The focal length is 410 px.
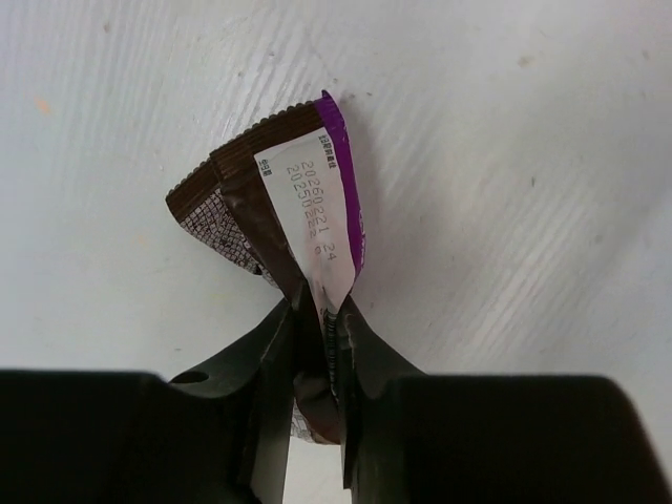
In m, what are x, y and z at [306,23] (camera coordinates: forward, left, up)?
(0.131, 0.010, 0.075)

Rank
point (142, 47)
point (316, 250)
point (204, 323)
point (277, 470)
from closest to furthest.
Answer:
point (277, 470)
point (316, 250)
point (142, 47)
point (204, 323)

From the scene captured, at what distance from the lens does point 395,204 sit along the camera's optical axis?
145 mm

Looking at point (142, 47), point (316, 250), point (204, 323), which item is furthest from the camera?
point (204, 323)

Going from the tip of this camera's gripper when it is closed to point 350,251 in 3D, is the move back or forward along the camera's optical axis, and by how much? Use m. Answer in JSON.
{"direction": "back", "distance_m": 0.027}

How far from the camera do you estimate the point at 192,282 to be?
0.544 feet

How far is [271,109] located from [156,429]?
4.81 inches

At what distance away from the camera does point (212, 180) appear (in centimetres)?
12.3

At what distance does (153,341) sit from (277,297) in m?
0.062

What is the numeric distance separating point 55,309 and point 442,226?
0.169 meters

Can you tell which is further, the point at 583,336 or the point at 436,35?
the point at 583,336

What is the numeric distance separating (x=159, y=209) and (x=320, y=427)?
0.100m

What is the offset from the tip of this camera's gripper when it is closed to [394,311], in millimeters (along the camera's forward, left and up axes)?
(8, -28, -4)

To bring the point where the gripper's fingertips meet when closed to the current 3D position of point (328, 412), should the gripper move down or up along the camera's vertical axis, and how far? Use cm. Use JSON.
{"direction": "down", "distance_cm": 3.1}

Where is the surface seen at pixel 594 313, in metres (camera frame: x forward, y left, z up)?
(0.146, -0.093, -0.020)

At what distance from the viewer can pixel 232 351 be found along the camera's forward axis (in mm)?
92

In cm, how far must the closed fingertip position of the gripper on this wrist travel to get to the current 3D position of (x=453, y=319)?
5.1

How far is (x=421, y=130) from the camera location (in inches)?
5.35

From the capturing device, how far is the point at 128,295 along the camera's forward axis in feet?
0.564

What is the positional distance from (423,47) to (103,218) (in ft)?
0.443

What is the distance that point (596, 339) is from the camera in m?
0.149

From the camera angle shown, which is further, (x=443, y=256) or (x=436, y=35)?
(x=443, y=256)

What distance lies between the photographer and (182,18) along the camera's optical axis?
13.6 centimetres

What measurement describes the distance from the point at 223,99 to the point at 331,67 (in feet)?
0.128

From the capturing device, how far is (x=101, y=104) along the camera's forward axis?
0.488ft

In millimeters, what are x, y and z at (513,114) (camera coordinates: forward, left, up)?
(131, -57, 46)
